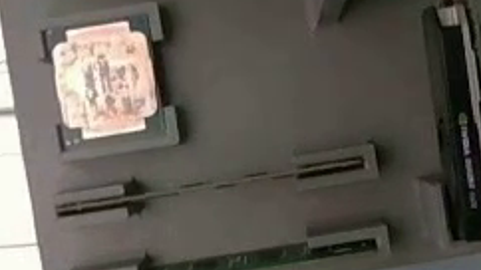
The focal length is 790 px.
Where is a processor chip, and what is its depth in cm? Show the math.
Pixel: (102, 68)
Edge pixels: (96, 27), (114, 135)
Size in pixels = √((114 - 96)² + (135 - 27)²) = 109 px
Actual size ≈ 4.8 cm
Distance from the camera = focal length · actual size / size in pixels = 790 · 4.8 / 109 = 34.8 cm
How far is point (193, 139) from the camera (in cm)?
35.9
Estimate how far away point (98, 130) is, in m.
0.347
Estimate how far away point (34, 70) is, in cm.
35.9
